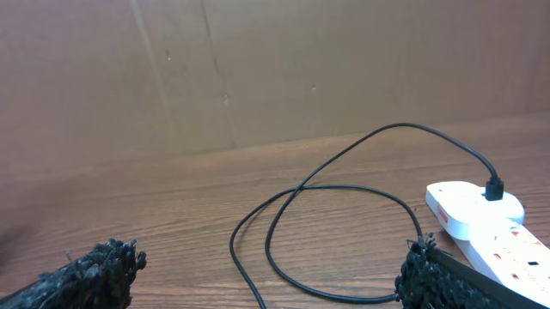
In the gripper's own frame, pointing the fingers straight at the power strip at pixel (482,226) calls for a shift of 202 mm to the right and 104 mm down.
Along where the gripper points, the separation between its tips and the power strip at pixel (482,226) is 143 mm.
